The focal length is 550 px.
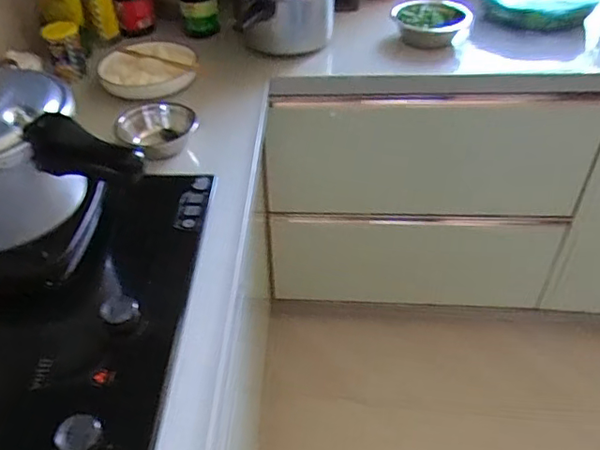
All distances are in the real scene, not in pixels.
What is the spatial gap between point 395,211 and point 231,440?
72.3cm

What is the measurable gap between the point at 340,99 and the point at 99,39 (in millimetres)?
612

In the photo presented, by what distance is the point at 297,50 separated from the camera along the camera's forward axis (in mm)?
1238

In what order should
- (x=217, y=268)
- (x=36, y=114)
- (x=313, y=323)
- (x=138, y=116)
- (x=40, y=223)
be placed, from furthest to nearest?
(x=313, y=323) → (x=217, y=268) → (x=138, y=116) → (x=40, y=223) → (x=36, y=114)

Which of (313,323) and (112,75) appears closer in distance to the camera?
(112,75)

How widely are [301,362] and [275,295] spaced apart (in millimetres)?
199

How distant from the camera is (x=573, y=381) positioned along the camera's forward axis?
158.0 centimetres

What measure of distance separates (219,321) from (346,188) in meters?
0.49

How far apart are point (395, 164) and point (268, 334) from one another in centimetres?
59.2

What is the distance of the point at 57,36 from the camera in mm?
1114

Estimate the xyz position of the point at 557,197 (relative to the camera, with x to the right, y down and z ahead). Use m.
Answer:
(0.631, -0.071, 1.408)

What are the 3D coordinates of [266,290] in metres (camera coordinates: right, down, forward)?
(-0.097, 0.184, 1.574)

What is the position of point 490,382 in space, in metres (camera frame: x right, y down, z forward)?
(0.519, 0.430, 1.588)

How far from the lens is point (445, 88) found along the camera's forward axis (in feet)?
3.88

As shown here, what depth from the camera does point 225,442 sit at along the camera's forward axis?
4.541 feet

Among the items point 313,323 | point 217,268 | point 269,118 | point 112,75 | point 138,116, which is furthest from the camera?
point 313,323

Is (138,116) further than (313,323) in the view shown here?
No

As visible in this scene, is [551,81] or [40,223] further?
[551,81]

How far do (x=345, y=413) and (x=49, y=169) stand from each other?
114.0 centimetres

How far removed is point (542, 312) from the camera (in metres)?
1.65

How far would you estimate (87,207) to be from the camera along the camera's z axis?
0.78 meters

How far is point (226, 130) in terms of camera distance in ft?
4.21

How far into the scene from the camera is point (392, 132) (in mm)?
1287
